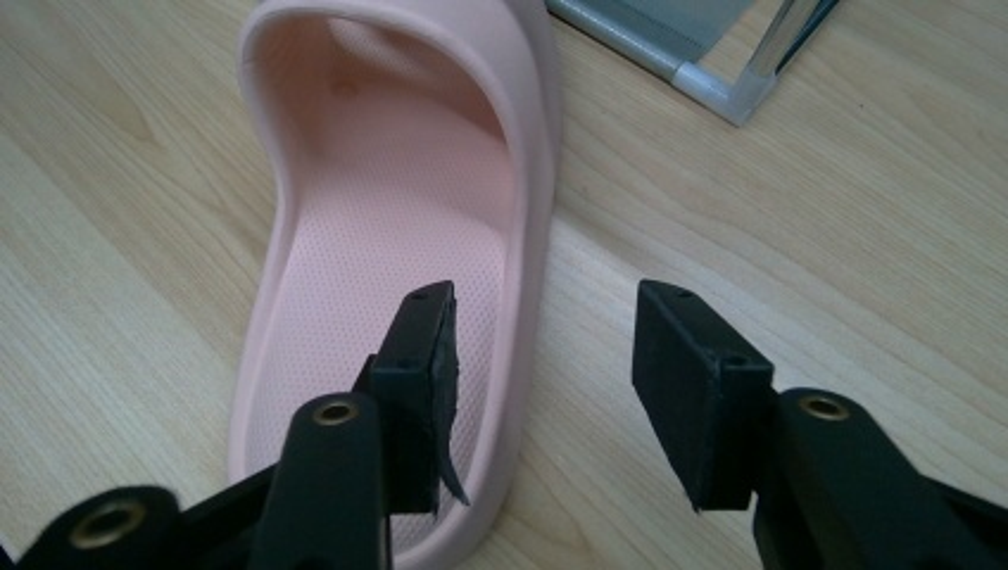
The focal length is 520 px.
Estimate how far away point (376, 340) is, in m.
0.15
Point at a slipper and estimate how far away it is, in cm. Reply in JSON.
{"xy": [400, 89], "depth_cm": 21.0}
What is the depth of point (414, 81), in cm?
21.2
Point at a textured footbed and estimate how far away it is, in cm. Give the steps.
Position in the image: (398, 193)
Opposite edges: (275, 245), (505, 256)
Size in pixels = √((505 − 275)² + (256 − 245)²) = 230 px
Real size ≈ 7.4 cm
Depth = focal length × real size / size in pixels = 520 × 7.4 / 230 = 16.7 cm
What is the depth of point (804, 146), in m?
0.22
